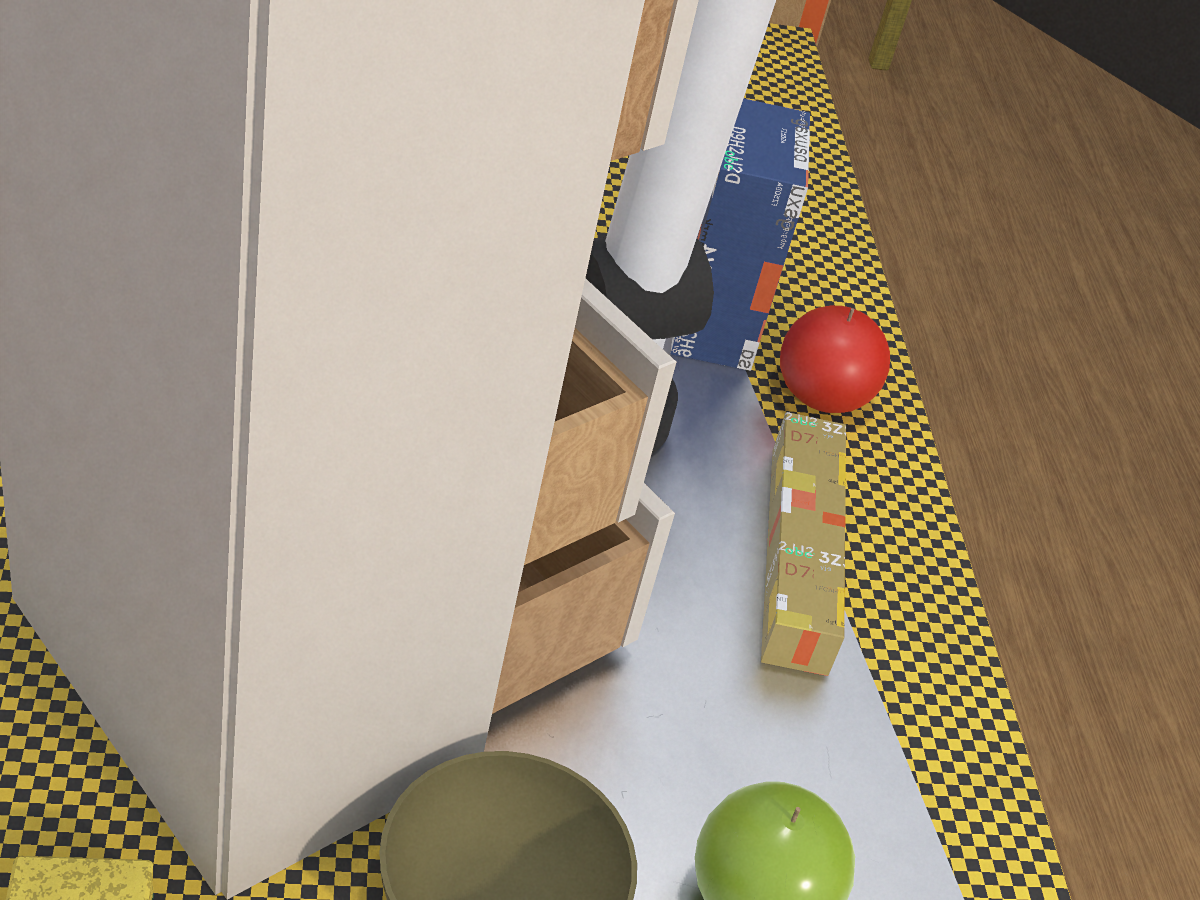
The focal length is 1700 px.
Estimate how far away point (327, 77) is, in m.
0.56
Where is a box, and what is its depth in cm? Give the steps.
Position in the image: (750, 230)
Opposite edges: (706, 360), (785, 107)
Span in the image = √((785 - 706)² + (360 - 107)²) = 265 px
True span ≈ 19.0 cm
Distance from the camera = focal length · true span / span in the image = 1700 · 19.0 / 265 = 121.9 cm
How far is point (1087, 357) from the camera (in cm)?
273.6
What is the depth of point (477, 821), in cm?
91.6
